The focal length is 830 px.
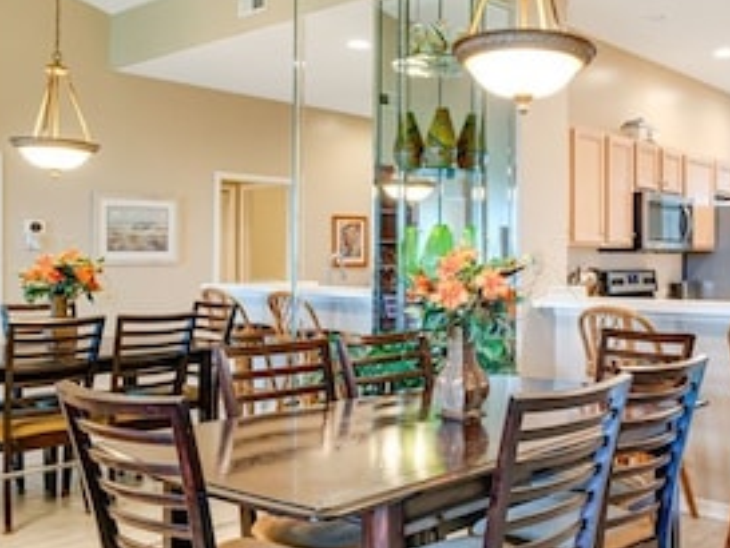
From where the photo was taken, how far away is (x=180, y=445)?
1.80 m

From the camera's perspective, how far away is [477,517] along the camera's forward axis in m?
2.57

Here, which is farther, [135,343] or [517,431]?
[135,343]

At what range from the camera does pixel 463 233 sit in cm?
477

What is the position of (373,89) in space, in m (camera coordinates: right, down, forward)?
(0.07, -1.00, 4.59)

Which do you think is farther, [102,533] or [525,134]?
[525,134]

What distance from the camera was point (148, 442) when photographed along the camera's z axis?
1.85 m

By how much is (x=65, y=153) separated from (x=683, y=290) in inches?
196

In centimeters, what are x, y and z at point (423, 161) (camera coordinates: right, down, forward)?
(36, -64, 477)

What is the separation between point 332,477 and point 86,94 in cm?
232

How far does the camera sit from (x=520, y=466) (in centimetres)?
182

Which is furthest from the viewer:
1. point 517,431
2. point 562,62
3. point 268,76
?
point 268,76

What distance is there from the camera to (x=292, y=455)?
216 cm

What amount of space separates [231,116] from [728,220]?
4454 millimetres

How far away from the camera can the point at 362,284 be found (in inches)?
181

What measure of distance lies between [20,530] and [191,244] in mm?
1346

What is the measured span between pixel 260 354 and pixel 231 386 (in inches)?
7.4

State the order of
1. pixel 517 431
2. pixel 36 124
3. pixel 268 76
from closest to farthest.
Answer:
pixel 517 431
pixel 36 124
pixel 268 76

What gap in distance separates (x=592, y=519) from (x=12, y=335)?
2303mm

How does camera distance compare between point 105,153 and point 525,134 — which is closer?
point 105,153

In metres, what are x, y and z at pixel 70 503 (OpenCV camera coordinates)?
(-1.16, 0.94, 3.67)

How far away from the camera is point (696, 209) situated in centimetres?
646

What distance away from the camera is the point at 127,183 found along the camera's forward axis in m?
3.82
